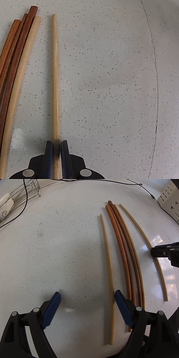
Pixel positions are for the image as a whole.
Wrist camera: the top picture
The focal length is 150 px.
Give me the direct distance from the pale chopstick located at <55, 74> to the counter located at <104, 67>. (Unit: cm)
4.6
What's the camera's distance to the counter located at <104, 67> in cm?
14.0
What depth would a depth sensor at the camera report for the pale chopstick located at <55, 74> in cm?
13.1
More than 30 cm between the camera and point <53, 107>? Reply YES or NO.
NO
Guess how far point <165, 154> is from the lens. (Unit: cm)
14.0
